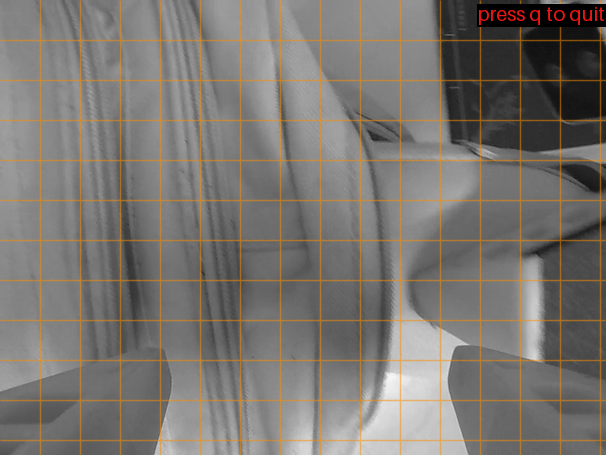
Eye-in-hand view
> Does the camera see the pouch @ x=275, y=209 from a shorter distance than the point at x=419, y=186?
yes
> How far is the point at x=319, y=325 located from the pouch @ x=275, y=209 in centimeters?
3.3 centimeters or so.
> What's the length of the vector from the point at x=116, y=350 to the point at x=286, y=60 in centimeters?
Around 9.0 centimeters, point to point.
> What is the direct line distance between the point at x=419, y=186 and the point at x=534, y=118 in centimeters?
~28.4 centimeters
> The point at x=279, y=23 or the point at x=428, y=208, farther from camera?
The point at x=428, y=208 sits farther back.
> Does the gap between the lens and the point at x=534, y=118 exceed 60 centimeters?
no
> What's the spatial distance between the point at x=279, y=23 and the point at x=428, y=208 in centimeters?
Approximately 7.0 centimeters.
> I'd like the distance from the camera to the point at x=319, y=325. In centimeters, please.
About 9.6 centimeters.
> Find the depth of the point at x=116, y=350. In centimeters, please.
About 10.0 centimeters from the camera.
